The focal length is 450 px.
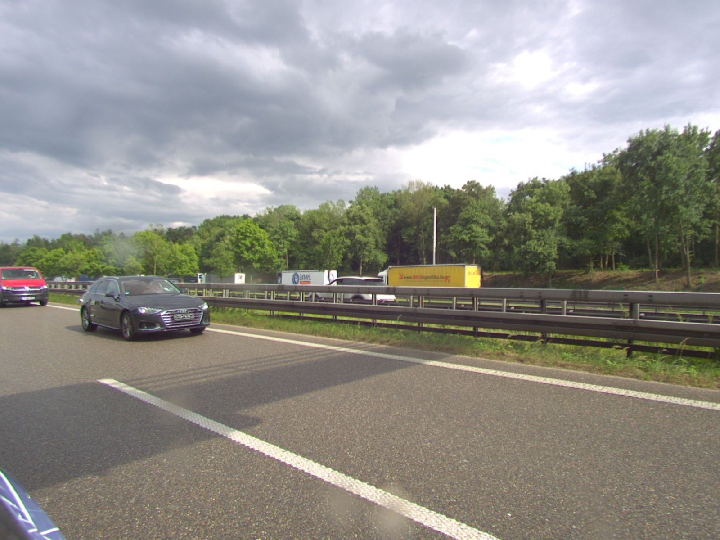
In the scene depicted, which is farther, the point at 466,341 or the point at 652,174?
the point at 652,174

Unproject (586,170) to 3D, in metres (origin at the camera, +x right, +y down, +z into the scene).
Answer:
(27.56, -11.80, 54.09)

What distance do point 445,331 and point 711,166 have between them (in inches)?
1904

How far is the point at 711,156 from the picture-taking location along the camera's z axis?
144ft

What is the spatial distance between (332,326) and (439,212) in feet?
221

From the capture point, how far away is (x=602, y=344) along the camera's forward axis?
7143 mm

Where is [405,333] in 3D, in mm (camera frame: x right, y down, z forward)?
(1001, 1349, 9758)

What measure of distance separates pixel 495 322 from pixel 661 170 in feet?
161

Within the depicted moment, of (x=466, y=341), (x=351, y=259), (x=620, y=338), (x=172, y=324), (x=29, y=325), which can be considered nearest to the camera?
(x=620, y=338)

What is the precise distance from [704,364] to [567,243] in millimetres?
45420

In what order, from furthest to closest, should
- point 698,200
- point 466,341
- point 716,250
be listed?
1. point 716,250
2. point 698,200
3. point 466,341

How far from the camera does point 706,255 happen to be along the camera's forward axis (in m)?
55.4

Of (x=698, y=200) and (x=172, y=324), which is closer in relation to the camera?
(x=172, y=324)

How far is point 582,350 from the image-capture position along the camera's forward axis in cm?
770

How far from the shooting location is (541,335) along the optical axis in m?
9.17

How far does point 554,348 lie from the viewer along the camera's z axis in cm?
774

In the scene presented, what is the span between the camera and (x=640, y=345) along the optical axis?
7.76 m

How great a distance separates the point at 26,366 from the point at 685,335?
10142mm

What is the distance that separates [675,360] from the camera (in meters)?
6.29

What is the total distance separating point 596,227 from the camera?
176 feet

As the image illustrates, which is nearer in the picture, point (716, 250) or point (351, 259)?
point (716, 250)

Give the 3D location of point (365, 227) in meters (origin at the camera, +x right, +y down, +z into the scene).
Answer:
(1.02, -7.14, 77.94)

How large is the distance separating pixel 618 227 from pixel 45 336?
56.6 m
